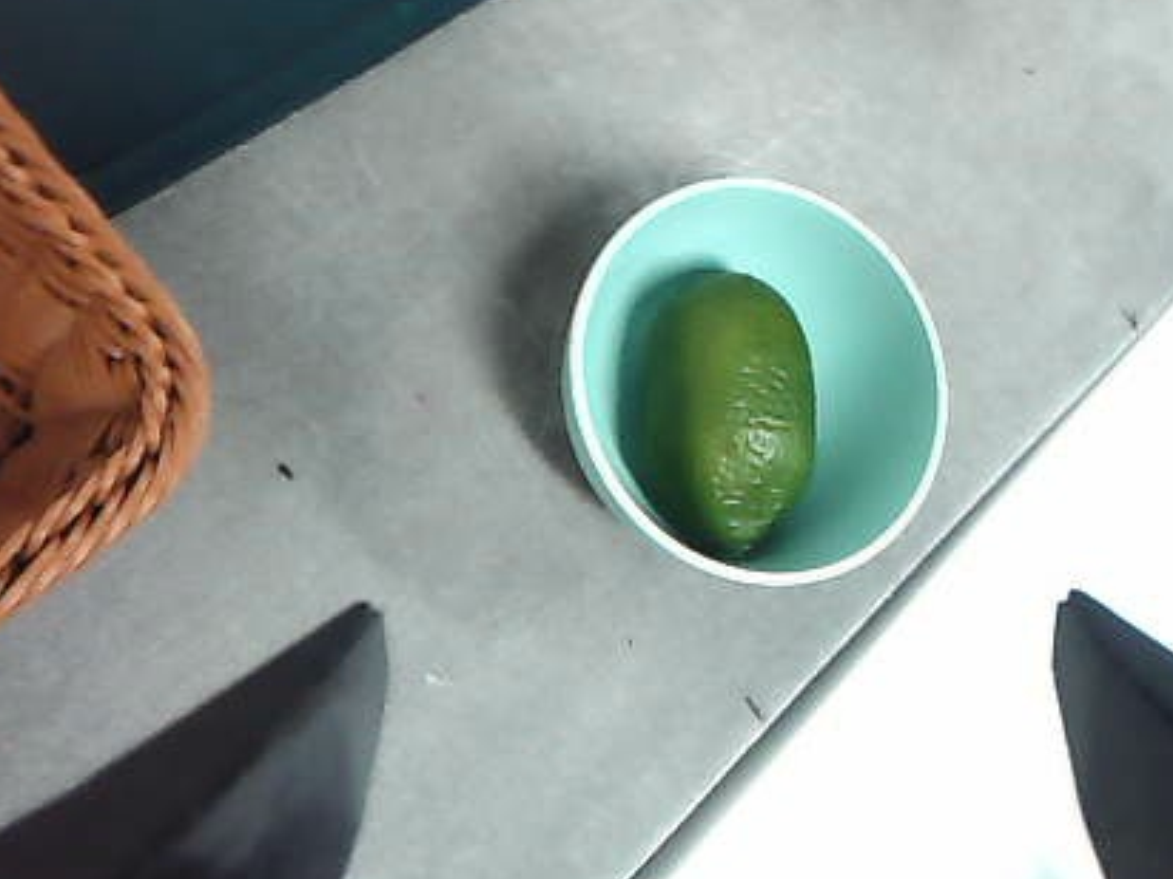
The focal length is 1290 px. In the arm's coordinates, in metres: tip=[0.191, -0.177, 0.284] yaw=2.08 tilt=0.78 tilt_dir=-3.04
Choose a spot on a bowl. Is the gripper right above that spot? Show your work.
Bowl: pixel (881, 385)
Going straight down, the gripper lands at: (377, 741)
Error right in the picture ≈ 0.143 m
Error up in the picture ≈ 0.107 m
Picture right, in the arm's axes = (cos(yaw), sin(yaw)) = (cos(2.08), sin(2.08)) = (-0.487, 0.873)
Picture up, in the arm's axes = (-sin(yaw), cos(yaw)) = (-0.873, -0.487)
Move = error right * picture right + error up * picture up = 0.143 * (-0.487, 0.873) + 0.107 * (-0.873, -0.487) = (-0.163, 0.073) m
New position = tip + move = (0.191, -0.177) + (-0.163, 0.073) = (0.028, -0.104) m
Distance to move = sqrt((-0.163)^2 + 0.073^2) = 0.179 m
Lined up (within 0.02 m)? 0.179 >= 0.02, so no
